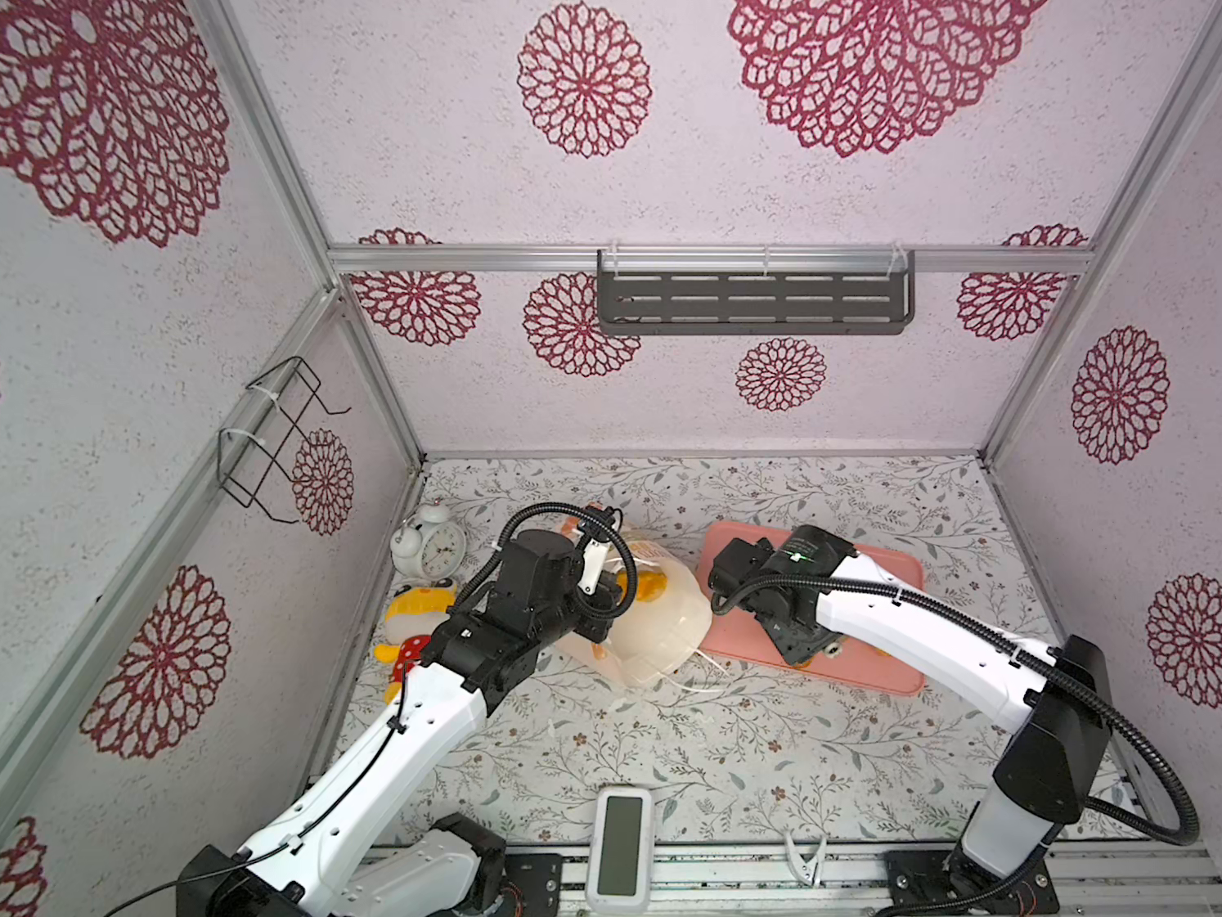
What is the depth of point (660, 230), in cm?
92.9
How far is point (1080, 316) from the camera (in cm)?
100.9
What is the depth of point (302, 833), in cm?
41.5
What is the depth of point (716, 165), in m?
0.856
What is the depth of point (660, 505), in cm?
116.5
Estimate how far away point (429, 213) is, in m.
0.905
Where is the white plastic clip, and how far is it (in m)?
(807, 873), 0.753 m
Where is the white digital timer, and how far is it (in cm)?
(619, 878), 72.4 cm
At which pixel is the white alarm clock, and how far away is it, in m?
(433, 547), 0.999 m
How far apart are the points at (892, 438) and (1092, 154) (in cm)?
56.0
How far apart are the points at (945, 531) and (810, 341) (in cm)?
42.7
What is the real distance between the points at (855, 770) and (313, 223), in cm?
110.9
